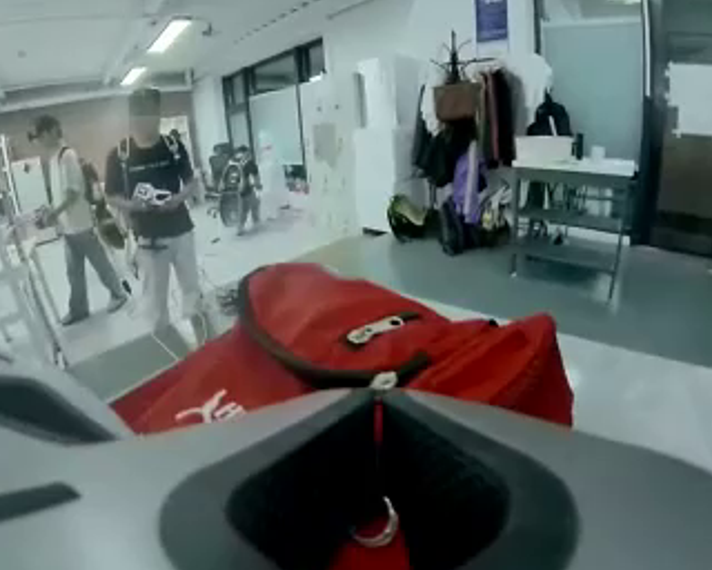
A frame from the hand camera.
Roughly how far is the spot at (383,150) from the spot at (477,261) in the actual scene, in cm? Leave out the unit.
129
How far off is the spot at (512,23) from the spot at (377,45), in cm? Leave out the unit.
142
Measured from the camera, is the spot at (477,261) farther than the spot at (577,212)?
yes
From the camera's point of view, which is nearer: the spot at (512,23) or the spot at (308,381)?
spot at (308,381)
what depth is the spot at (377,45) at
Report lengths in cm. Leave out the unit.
286
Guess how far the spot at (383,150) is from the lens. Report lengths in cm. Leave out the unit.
280
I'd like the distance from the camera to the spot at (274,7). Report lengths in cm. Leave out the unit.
313
